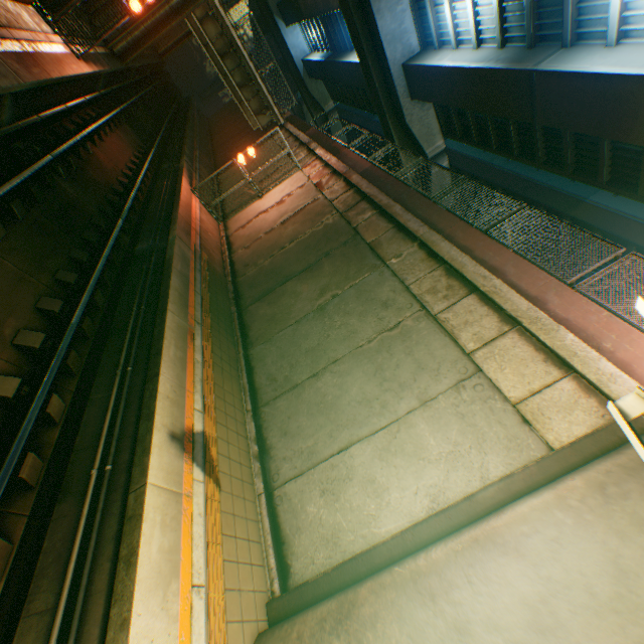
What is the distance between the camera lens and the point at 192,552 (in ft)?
14.1

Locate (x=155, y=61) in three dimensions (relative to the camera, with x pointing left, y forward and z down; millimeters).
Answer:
(15491, 29953, -24197)

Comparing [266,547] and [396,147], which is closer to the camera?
[266,547]

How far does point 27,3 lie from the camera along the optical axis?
388 inches

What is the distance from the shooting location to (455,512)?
4.48 m

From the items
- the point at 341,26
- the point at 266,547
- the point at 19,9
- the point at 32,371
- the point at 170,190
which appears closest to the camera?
the point at 32,371

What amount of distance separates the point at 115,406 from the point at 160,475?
180 centimetres

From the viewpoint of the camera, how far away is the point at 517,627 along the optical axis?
3.25 metres

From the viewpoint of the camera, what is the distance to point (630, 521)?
332 cm

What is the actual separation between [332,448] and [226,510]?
6.98ft

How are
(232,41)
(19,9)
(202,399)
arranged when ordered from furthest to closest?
(232,41) → (19,9) → (202,399)

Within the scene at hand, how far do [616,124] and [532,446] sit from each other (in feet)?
39.5

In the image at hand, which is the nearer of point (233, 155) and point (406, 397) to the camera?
point (406, 397)

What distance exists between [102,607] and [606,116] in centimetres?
1706

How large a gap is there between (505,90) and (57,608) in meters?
19.9

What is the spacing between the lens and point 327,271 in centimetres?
988

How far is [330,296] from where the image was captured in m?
9.09

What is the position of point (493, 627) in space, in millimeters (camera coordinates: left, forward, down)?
(-1774, 3330, 3158)

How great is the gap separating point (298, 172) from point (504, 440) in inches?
586

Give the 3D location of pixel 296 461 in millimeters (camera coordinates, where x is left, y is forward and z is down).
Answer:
(518, 6500, 2813)

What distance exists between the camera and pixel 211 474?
5.45 m

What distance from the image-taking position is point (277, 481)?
6434 millimetres

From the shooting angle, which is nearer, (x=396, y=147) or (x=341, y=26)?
(x=396, y=147)
